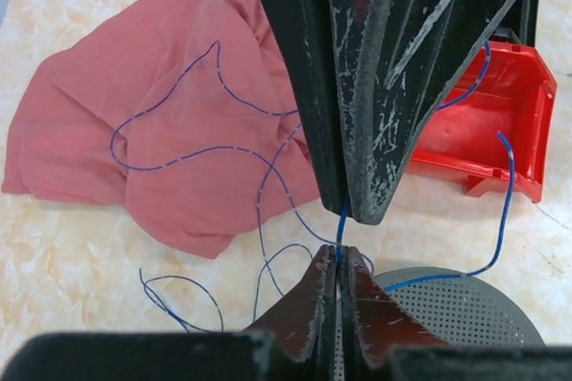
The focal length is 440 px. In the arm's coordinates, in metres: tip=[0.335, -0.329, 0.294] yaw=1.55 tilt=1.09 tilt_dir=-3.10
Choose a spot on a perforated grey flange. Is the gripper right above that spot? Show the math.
Perforated grey flange: pixel (463, 309)
Spot straight below the gripper: (370, 283)
Error right in the image ≈ 0.075 m
Error up in the image ≈ -0.021 m
Image right, in the arm's axes = (cos(yaw), sin(yaw)) = (cos(1.55), sin(1.55)) = (0.021, 1.000)
Image up, in the arm's axes = (-sin(yaw), cos(yaw)) = (-1.000, 0.021)
Move = error right * image right + error up * image up = 0.075 * (0.021, 1.000) + (-0.021) * (-1.000, 0.021) = (0.023, 0.075) m
Target = tip + move = (0.335, -0.329) + (0.023, 0.075) = (0.358, -0.254) m
Distance to move = sqrt(0.023^2 + 0.075^2) = 0.078 m
Lined up (within 0.02 m)? 0.078 >= 0.02, so no
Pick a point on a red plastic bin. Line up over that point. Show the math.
Red plastic bin: pixel (460, 125)
Spot straight below the gripper: (370, 283)
Error right in the image ≈ 0.092 m
Error up in the image ≈ 0.157 m
Image right, in the arm's axes = (cos(yaw), sin(yaw)) = (cos(1.55), sin(1.55)) = (0.021, 1.000)
Image up, in the arm's axes = (-sin(yaw), cos(yaw)) = (-1.000, 0.021)
Move = error right * image right + error up * image up = 0.092 * (0.021, 1.000) + 0.157 * (-1.000, 0.021) = (-0.155, 0.095) m
Target = tip + move = (0.335, -0.329) + (-0.155, 0.095) = (0.180, -0.234) m
Distance to move = sqrt((-0.155)^2 + 0.095^2) = 0.182 m
Lined up already (within 0.02 m)? 0.182 >= 0.02, so no
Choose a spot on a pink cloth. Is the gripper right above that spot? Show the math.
Pink cloth: pixel (99, 82)
Spot straight below the gripper: (370, 283)
Error right in the image ≈ -0.279 m
Error up in the image ≈ 0.205 m
Image right, in the arm's axes = (cos(yaw), sin(yaw)) = (cos(1.55), sin(1.55)) = (0.021, 1.000)
Image up, in the arm's axes = (-sin(yaw), cos(yaw)) = (-1.000, 0.021)
Move = error right * image right + error up * image up = -0.279 * (0.021, 1.000) + 0.205 * (-1.000, 0.021) = (-0.211, -0.275) m
Target = tip + move = (0.335, -0.329) + (-0.211, -0.275) = (0.124, -0.604) m
Distance to move = sqrt((-0.211)^2 + (-0.275)^2) = 0.347 m
Lined up (within 0.02 m)? 0.347 >= 0.02, so no
